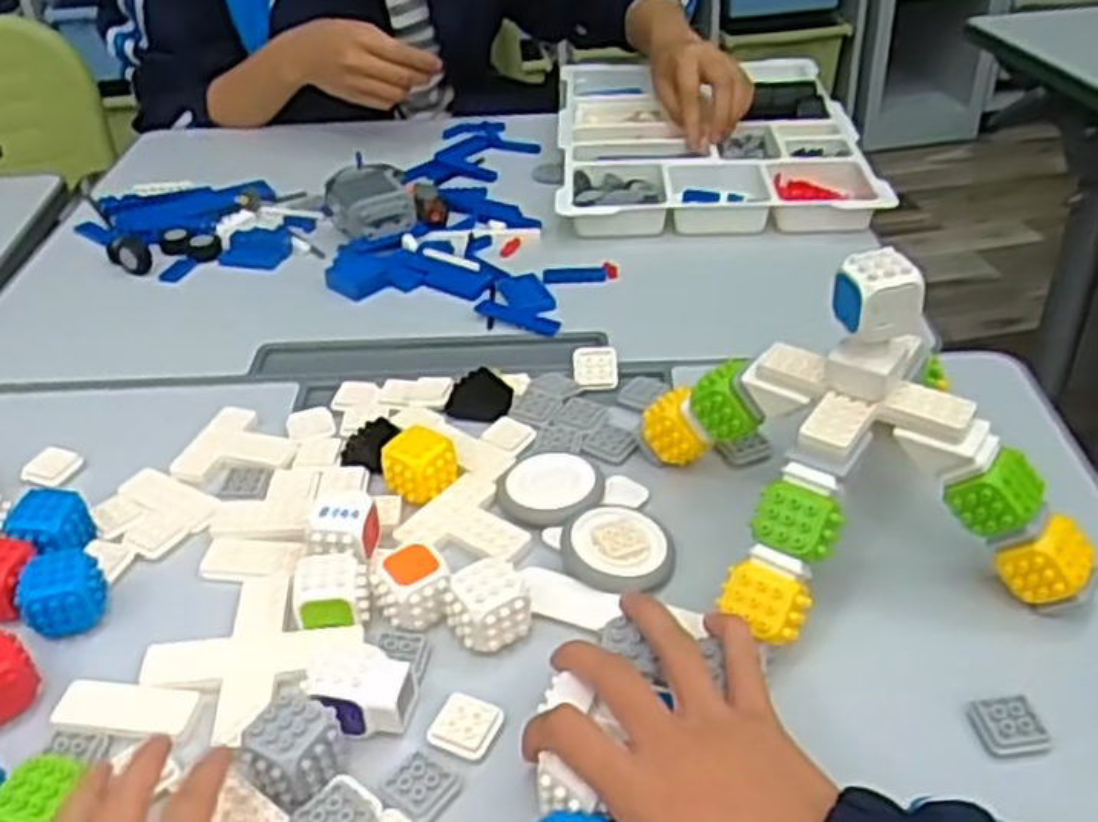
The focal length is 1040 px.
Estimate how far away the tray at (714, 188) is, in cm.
97.7
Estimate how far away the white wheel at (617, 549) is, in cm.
53.8
